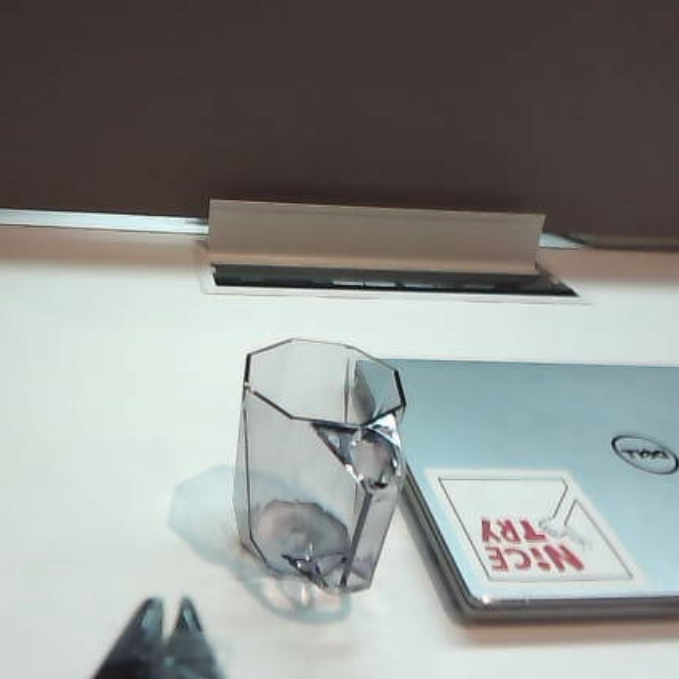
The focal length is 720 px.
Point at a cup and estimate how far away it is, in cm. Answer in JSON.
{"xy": [319, 457], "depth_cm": 31.8}
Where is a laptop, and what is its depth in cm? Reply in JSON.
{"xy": [572, 489], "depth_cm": 42.6}
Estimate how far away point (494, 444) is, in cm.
45.9
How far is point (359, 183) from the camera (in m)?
0.783
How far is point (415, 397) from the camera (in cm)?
49.9
